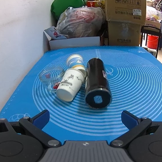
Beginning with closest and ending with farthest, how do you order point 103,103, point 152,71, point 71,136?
point 71,136
point 103,103
point 152,71

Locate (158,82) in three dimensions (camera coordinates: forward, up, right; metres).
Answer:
(0.334, -0.003, 0.293)

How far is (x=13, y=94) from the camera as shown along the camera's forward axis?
36.6cm

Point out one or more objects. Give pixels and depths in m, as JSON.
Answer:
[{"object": "blue-and-white cup", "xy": [75, 62], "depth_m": 0.388}]

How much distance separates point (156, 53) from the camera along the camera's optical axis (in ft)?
2.49

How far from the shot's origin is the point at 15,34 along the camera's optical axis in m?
0.41

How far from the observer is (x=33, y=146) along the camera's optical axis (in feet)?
0.17

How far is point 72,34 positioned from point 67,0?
1.064 feet

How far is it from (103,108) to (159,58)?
1.98 meters

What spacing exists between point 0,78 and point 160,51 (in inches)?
103.92

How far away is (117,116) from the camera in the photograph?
248 mm

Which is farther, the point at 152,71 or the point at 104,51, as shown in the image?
the point at 104,51

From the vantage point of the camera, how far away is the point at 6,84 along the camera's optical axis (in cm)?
36.3

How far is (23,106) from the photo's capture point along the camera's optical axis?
1.011 feet

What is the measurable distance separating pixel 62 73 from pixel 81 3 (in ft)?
2.35

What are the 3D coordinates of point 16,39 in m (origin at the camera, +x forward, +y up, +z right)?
(0.414, 0.197, -0.302)

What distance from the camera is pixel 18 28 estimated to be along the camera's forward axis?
1.368 feet

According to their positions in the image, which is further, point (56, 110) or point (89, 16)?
point (89, 16)
